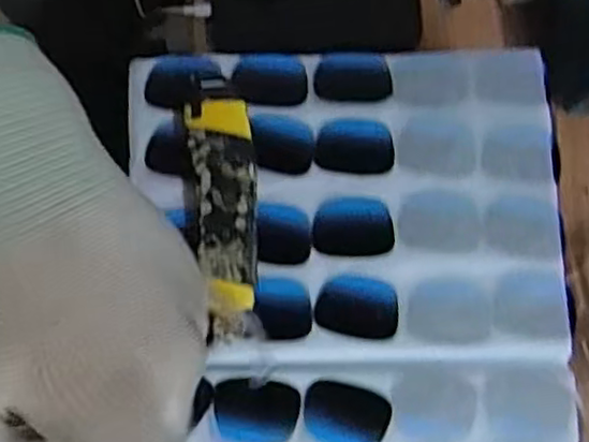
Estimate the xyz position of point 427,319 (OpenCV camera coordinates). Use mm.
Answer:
(79, 58, 426)

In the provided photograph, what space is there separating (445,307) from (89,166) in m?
0.266

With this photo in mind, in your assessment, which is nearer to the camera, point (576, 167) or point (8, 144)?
point (8, 144)

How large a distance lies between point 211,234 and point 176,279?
19.1cm

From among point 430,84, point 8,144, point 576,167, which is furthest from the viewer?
point 576,167

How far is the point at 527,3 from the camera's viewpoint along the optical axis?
1.914 feet

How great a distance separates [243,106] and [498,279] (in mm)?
186

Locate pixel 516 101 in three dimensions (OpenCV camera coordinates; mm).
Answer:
(141, -76, 460)

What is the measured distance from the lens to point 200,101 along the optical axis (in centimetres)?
43.4

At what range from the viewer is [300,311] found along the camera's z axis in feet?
1.390

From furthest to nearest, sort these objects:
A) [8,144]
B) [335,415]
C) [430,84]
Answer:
[430,84] → [335,415] → [8,144]

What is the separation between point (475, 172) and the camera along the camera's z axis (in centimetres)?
44.8

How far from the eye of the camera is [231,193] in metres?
0.420

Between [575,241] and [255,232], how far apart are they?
271 mm

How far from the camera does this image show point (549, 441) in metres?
0.410

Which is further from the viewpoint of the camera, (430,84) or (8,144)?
(430,84)

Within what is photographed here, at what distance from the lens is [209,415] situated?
1.335 ft

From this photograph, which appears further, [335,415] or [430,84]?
[430,84]

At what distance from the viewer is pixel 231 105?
433 mm

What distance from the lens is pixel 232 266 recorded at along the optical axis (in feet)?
1.348

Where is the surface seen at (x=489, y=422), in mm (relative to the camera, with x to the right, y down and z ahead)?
(112, 115, 413)

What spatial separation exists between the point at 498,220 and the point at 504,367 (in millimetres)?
89

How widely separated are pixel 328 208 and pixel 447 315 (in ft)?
0.313
